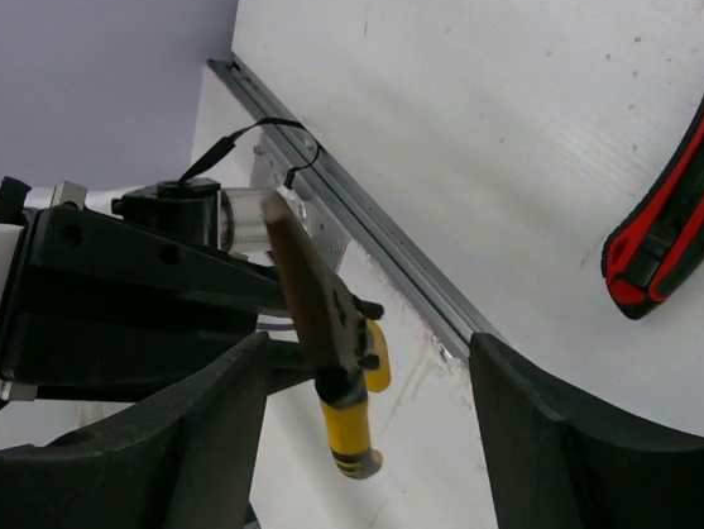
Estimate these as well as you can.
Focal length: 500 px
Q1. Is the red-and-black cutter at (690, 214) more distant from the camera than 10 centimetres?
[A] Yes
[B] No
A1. [A] Yes

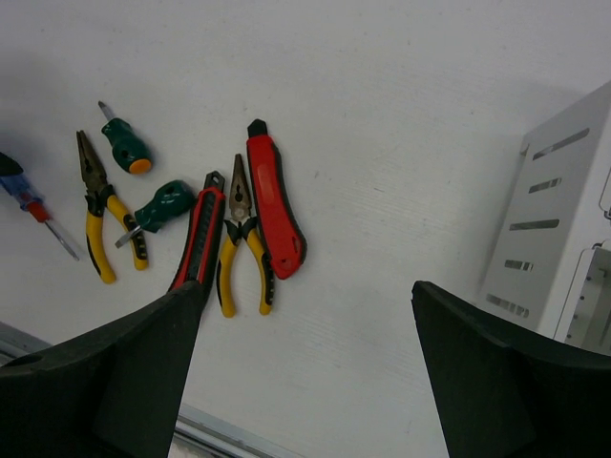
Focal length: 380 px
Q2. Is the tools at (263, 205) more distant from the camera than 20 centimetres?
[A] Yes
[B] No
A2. [A] Yes

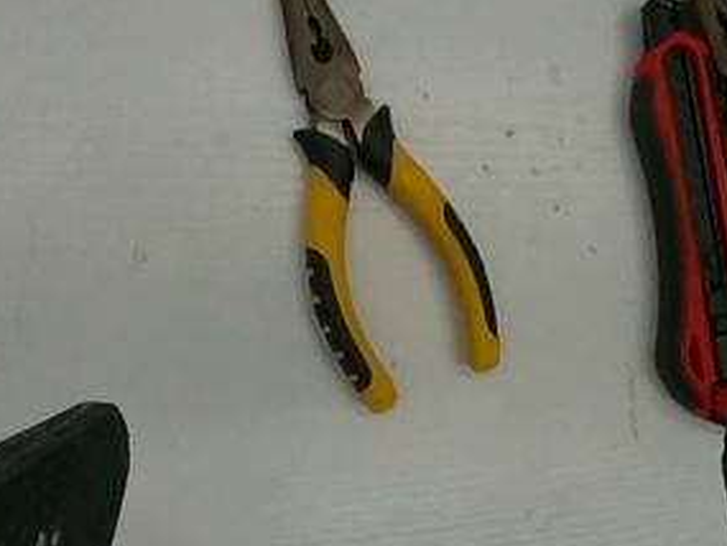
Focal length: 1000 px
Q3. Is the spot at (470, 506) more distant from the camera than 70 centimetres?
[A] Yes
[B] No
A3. [B] No

